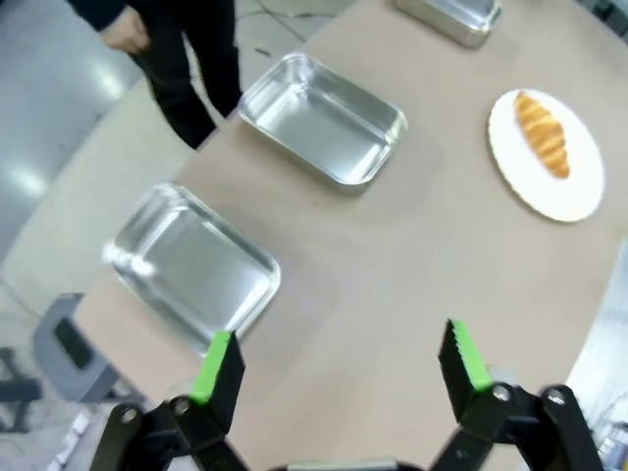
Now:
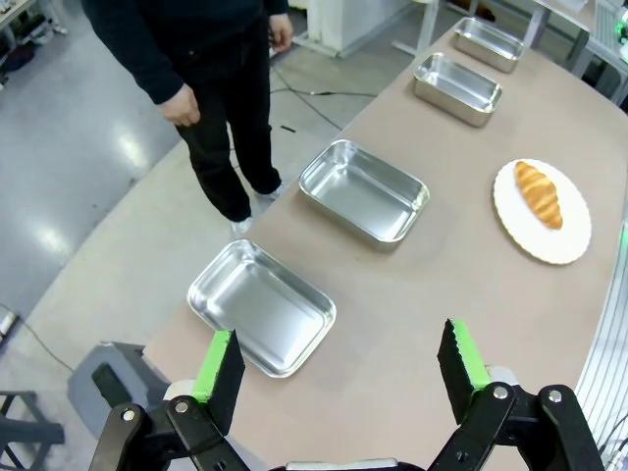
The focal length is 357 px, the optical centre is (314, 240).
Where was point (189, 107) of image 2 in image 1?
[134, 31]
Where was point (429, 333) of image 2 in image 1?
[400, 298]
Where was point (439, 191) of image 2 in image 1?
[421, 122]
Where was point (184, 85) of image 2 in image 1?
[127, 7]
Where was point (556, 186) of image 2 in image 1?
[564, 127]
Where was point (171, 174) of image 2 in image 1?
[138, 105]
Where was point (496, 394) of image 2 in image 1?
on the gripper
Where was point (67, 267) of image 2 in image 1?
[34, 214]
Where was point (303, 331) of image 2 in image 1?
[245, 294]
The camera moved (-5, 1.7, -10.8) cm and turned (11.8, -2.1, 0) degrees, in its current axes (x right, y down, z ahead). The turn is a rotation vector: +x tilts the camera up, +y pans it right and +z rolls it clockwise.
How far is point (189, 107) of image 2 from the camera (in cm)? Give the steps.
Same point in image 1: (134, 31)
Lens distortion: too large to triangulate
Depth ≈ 77.4 cm
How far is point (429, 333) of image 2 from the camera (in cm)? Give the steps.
Same point in image 1: (400, 298)
Lens distortion: too large to triangulate
Depth ≈ 49.3 cm
